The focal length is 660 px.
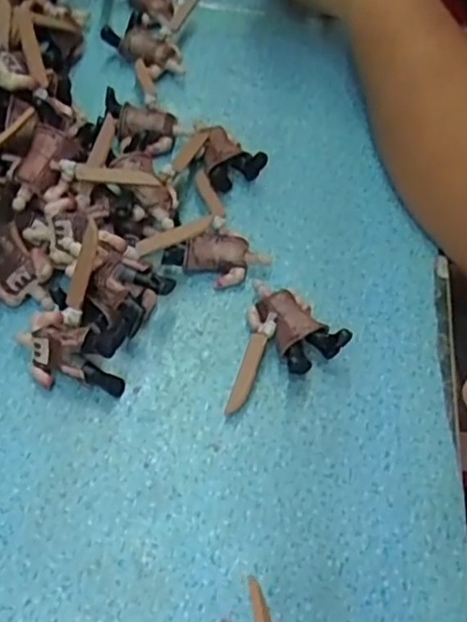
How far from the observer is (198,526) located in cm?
30.1

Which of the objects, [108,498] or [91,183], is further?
[91,183]

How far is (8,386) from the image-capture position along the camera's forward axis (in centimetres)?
33.1

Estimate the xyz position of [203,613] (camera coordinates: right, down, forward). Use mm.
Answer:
(-13, 131, 280)

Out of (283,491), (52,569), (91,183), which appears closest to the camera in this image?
(52,569)

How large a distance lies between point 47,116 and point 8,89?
25 mm

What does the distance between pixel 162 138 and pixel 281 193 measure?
0.272 feet

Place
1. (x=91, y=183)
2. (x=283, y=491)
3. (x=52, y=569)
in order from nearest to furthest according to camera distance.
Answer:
(x=52, y=569) → (x=283, y=491) → (x=91, y=183)

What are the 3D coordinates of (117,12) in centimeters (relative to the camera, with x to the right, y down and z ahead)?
(-8.7, -22.4, 49.8)

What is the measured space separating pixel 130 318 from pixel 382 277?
0.152m

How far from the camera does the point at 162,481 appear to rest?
1.018 ft

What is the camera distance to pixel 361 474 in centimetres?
32.2

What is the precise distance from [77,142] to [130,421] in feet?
0.501

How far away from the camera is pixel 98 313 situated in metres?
0.337

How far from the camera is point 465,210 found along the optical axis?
0.368 m

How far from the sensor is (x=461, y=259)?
15.17 inches

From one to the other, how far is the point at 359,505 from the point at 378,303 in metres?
0.119

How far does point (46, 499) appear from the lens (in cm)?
30.1

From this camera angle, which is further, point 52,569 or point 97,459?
point 97,459

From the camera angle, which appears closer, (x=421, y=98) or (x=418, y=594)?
(x=418, y=594)

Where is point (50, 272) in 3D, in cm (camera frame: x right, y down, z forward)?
(-9.7, -2.0, 34.5)

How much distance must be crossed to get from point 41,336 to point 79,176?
0.295 feet

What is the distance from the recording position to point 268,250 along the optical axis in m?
0.391
